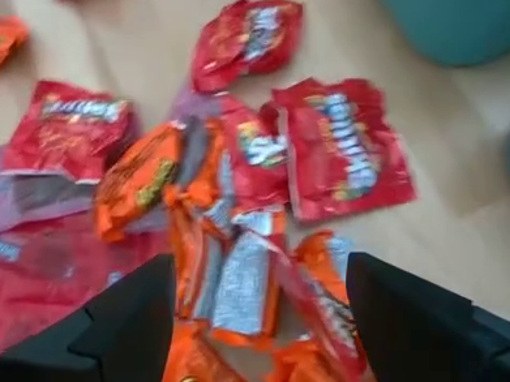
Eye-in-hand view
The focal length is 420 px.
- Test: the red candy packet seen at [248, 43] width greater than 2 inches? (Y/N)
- Y.
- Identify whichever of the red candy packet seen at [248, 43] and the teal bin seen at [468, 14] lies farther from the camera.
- That would be the red candy packet.
